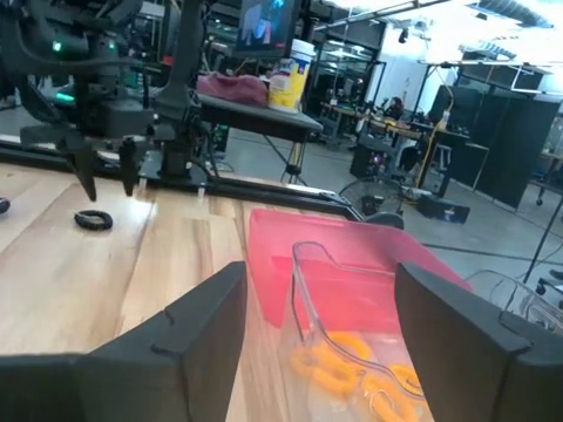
The surface at x=395, y=88 is more remote from the camera than the surface at x=194, y=271 by 494 cm.
The surface at x=379, y=76 is more remote from the camera than the surface at x=452, y=307 by 529 cm.
The surface at x=468, y=46 is more remote from the camera than the surface at x=107, y=50 by 463 cm.
As the crow flies, the surface at x=452, y=307 to the surface at x=107, y=50 is 49 cm.
